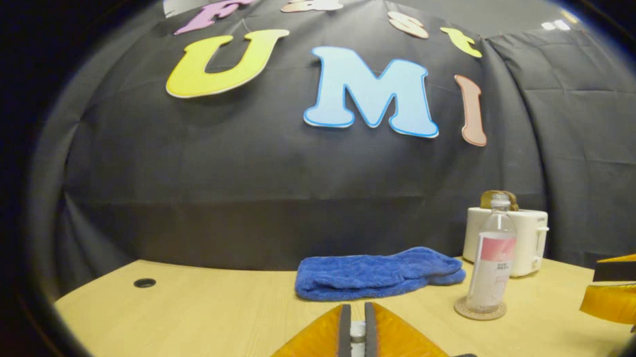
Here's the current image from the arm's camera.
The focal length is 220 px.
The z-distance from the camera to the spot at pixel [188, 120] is 19.4 in.
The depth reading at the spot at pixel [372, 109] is 21.7 in.
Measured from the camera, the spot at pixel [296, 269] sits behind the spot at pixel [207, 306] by 8.8 in.
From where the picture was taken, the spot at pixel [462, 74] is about 24.1 in away.
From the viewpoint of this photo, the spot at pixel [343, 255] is 20.0 in away.
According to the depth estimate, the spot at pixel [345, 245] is 20.1 in from the camera.
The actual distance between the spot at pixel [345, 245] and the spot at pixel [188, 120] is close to 21.8 in.
